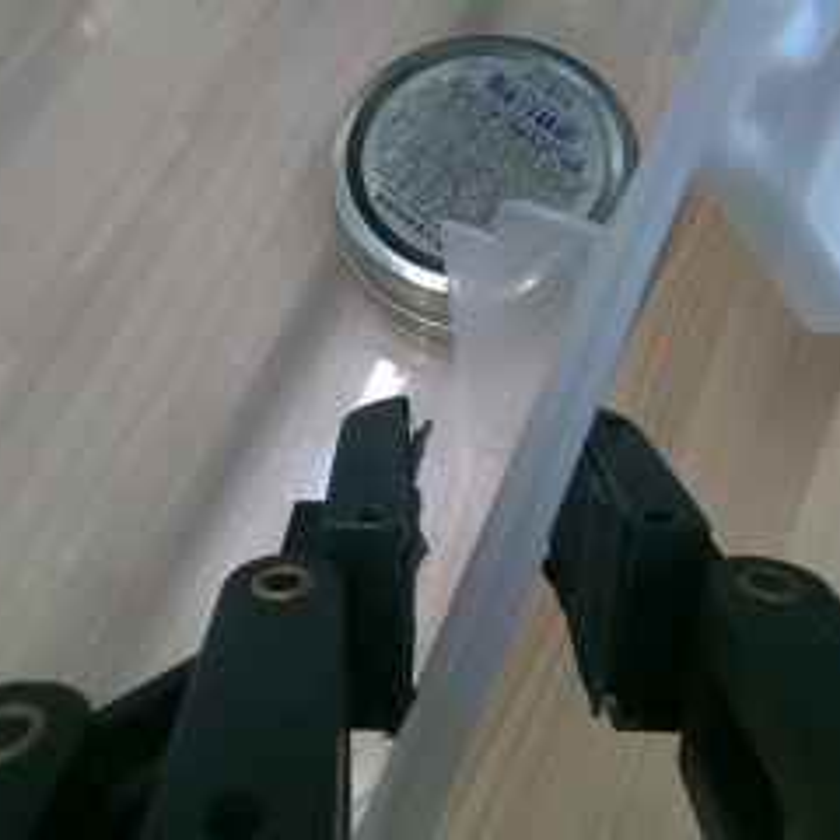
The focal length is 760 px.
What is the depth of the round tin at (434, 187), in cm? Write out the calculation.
Actual span: about 6.9 cm
Endpoints: (346, 254), (590, 71)
Span in the image = sqrt((590 - 346)^2 + (254 - 71)^2) = 305 px
Depth = focal length * actual span / span in the image = 760 * 6.9 / 305 = 17.2 cm
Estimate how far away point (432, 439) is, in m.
0.175
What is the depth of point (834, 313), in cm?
10.1
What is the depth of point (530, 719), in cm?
15.6
